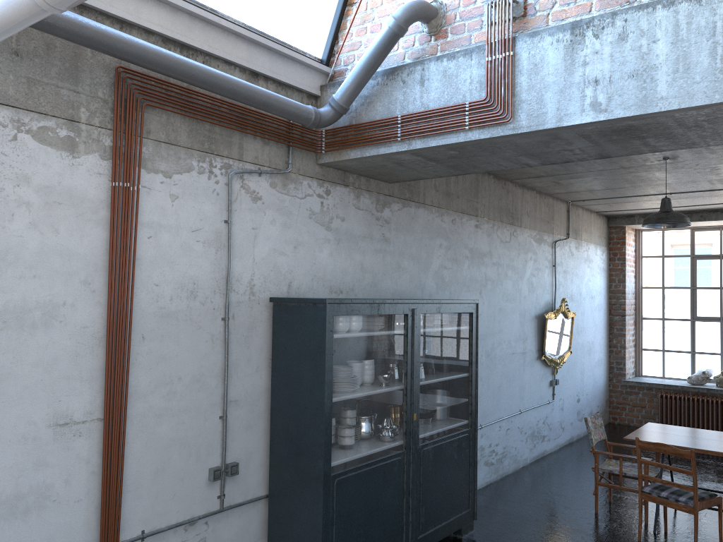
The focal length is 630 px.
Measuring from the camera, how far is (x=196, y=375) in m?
4.29

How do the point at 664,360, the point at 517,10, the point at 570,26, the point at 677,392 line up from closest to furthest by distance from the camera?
the point at 570,26 → the point at 517,10 → the point at 677,392 → the point at 664,360

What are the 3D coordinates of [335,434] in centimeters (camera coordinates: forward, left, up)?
(457, 19, -119)

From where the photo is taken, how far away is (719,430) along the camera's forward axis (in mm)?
10474

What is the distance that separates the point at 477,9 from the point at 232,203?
7.43 ft

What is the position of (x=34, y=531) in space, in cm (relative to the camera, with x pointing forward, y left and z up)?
(342, 179, -143)

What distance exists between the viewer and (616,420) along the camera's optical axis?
1169 cm

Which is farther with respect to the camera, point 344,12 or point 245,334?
point 344,12

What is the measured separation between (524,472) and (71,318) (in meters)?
6.55

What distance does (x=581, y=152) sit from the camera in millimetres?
4698

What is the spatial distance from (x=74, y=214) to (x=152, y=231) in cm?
52

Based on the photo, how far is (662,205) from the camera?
6.89m

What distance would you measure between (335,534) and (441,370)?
185 cm

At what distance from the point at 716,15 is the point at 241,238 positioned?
3303 mm

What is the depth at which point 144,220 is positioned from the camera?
398 cm

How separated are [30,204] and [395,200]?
3.54m

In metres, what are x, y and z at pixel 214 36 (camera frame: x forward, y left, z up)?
(4.40, 1.04, 1.65)

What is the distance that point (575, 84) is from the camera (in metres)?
3.96

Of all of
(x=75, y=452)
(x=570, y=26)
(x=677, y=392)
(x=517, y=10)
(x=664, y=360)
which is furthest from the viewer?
(x=664, y=360)

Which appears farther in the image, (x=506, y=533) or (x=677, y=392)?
(x=677, y=392)

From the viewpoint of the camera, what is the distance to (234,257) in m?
4.57

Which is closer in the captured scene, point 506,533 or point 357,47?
point 357,47

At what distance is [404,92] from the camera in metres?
4.76
